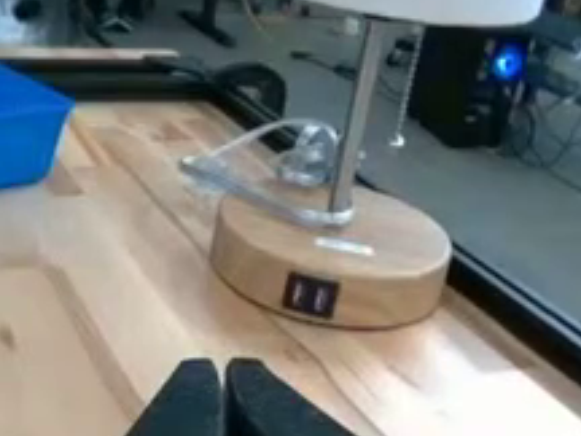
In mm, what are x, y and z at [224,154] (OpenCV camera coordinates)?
(-48, -44, 622)

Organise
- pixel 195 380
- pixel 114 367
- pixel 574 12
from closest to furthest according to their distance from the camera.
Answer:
pixel 195 380 < pixel 114 367 < pixel 574 12

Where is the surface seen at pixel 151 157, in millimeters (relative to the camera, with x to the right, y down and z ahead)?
(-107, -46, 666)

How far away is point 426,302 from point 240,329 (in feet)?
0.358

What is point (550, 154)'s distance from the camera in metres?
3.705

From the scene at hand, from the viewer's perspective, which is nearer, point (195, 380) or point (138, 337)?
point (195, 380)

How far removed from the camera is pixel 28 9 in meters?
3.425

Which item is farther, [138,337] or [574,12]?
[574,12]

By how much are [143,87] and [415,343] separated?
1.369 ft

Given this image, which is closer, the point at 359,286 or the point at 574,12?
the point at 359,286

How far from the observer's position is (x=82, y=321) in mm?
438

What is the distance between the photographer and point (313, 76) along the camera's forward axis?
413.6 cm

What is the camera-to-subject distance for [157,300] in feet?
1.543

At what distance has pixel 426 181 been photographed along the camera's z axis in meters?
3.186

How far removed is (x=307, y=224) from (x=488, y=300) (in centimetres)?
11.3

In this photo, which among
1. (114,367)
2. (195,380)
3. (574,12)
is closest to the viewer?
(195,380)

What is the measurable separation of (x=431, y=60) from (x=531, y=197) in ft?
2.497

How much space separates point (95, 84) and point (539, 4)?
1.441 ft

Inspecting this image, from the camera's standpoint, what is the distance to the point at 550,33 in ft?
11.526

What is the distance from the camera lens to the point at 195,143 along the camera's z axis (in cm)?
70.9

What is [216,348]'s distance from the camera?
0.439m

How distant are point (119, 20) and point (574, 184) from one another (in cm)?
221.3

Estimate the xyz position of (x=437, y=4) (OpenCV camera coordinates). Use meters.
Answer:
(0.063, -0.095, 0.411)
